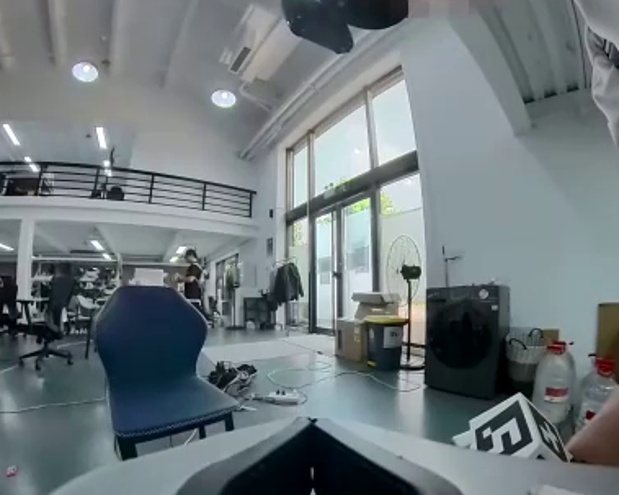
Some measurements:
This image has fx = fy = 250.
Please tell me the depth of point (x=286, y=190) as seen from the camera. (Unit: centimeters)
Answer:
599.0 centimeters
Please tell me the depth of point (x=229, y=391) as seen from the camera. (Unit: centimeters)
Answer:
149.5 centimeters
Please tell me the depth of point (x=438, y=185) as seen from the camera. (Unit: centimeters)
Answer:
277.9 centimeters
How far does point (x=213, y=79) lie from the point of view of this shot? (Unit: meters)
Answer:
5.274 meters
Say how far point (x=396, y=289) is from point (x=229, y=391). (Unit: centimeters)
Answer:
263.6 centimeters
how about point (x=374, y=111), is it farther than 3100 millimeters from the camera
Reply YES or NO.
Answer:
YES
